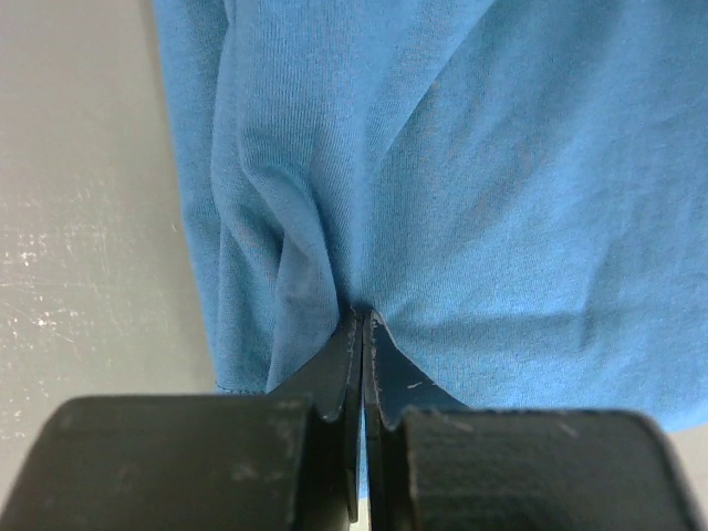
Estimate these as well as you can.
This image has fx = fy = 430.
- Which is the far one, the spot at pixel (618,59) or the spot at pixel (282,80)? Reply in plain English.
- In this photo, of the spot at pixel (618,59) and the spot at pixel (282,80), the more distant one is the spot at pixel (618,59).
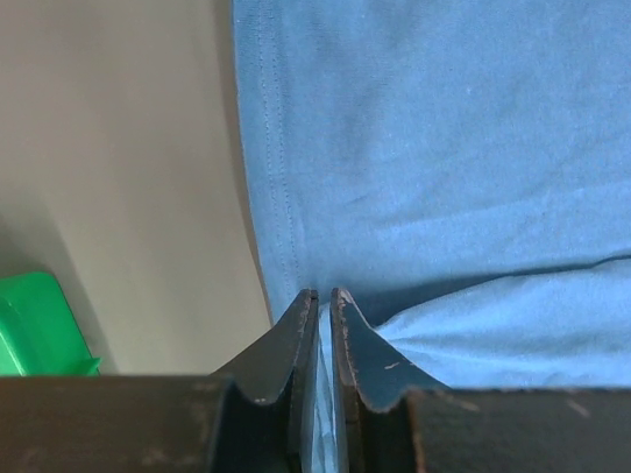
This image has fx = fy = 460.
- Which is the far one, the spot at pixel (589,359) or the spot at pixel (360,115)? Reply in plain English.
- In this photo, of the spot at pixel (589,359) and the spot at pixel (360,115), the more distant one is the spot at pixel (589,359).
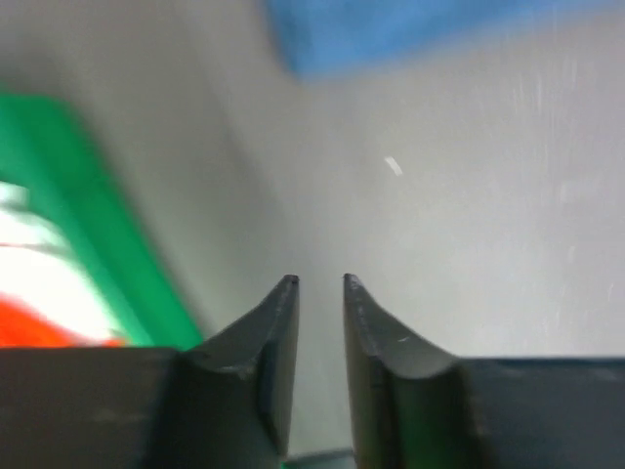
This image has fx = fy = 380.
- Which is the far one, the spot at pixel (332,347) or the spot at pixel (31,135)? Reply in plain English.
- In this photo, of the spot at pixel (332,347) and the spot at pixel (31,135), the more distant one is the spot at pixel (332,347).
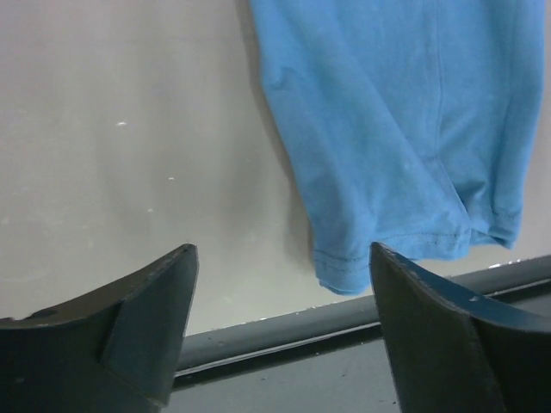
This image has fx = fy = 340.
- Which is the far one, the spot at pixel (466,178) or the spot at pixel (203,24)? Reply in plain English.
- In this photo, of the spot at pixel (466,178) and the spot at pixel (203,24), the more distant one is the spot at pixel (466,178).
